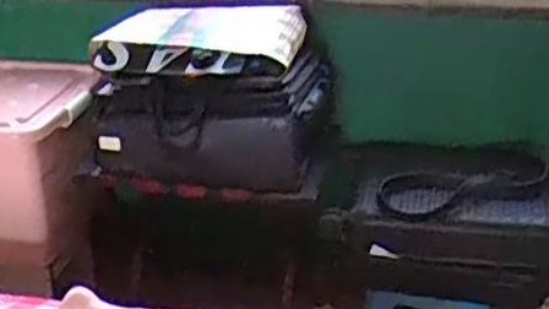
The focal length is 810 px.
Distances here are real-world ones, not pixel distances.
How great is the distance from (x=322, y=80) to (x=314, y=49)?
0.11 m

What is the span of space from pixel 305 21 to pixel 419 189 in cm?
49.4

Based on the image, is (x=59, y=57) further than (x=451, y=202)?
Yes

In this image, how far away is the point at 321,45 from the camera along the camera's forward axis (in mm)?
2075

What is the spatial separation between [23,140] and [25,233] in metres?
0.31

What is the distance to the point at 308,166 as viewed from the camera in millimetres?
1875

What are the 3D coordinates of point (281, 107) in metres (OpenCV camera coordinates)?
(0.015, -0.106, 1.819)

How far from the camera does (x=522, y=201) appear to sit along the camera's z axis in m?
1.85

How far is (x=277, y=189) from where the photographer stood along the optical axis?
1.90m

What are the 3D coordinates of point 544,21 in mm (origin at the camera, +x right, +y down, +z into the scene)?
(672, -331, 2019)

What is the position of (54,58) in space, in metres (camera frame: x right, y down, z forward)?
(-0.600, -0.262, 2.207)

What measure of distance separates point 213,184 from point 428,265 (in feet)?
1.73

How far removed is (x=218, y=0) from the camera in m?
2.03

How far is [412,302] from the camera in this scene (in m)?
1.96

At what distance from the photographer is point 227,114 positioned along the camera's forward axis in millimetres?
1791

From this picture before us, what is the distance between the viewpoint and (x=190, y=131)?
183.5 centimetres

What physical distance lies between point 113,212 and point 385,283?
684 mm

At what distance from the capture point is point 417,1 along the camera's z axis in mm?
2020

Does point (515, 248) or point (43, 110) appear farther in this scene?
point (43, 110)

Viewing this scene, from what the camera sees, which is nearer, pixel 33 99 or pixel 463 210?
pixel 463 210

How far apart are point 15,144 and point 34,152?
0.05 m
